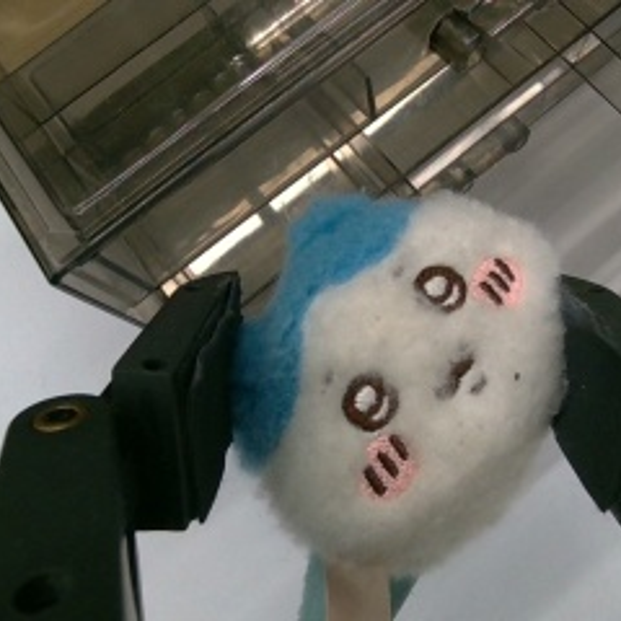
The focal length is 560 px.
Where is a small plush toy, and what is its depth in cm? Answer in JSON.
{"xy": [399, 368], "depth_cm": 7.4}
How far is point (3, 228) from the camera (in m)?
0.235
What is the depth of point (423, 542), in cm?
7.5
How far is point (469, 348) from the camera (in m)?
0.076
